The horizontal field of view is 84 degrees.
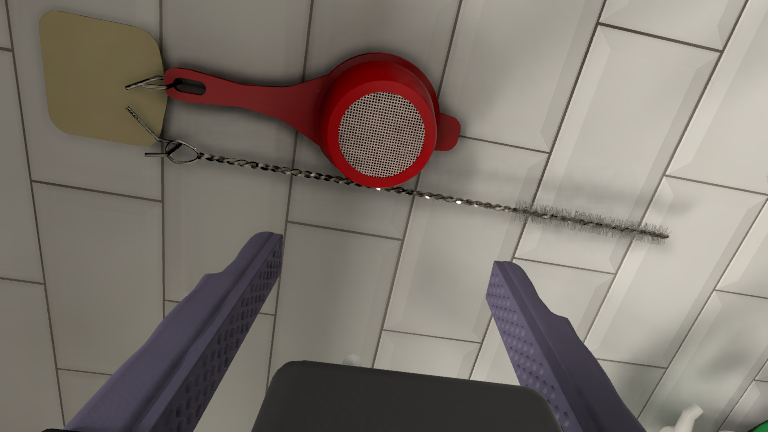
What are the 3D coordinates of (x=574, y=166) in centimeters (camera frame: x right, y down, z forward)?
(11.3, -2.9, 25.4)

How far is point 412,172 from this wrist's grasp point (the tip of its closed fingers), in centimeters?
6.1

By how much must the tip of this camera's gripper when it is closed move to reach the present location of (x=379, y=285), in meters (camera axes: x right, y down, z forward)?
(-0.004, 0.026, 0.115)

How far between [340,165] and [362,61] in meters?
0.06

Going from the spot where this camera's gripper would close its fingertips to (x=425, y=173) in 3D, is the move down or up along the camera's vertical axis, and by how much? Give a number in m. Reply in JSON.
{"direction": "up", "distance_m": 0.045}

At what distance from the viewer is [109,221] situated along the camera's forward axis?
25.7 centimetres

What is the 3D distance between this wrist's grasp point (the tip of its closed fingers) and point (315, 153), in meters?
0.10

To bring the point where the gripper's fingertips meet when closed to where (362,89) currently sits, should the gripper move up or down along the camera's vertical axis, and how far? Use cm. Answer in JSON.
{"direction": "up", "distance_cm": 7.6}

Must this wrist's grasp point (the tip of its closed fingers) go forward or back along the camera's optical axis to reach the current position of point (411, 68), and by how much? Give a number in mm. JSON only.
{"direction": "forward", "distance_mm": 55}

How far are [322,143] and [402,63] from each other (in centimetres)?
6.0

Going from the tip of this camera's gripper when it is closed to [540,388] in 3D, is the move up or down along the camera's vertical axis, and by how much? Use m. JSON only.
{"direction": "down", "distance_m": 0.024}

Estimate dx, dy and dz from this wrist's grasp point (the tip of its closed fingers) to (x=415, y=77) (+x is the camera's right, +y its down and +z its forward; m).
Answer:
(0.015, -0.090, 0.051)

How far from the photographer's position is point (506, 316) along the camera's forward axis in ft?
0.47

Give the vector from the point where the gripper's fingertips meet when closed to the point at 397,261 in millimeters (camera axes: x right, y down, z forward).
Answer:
(8, 10, 110)

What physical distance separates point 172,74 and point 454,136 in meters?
0.15

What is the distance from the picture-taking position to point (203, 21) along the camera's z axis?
215mm

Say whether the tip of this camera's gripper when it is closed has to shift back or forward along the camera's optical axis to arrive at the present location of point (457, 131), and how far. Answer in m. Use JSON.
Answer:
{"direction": "forward", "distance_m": 0.071}

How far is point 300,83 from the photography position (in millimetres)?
222

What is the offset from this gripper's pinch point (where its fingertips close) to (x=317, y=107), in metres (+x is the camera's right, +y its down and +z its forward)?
(-0.036, -0.077, 0.059)

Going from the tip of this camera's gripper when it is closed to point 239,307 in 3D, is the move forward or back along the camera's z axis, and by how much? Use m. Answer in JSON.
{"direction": "back", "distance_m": 0.049}
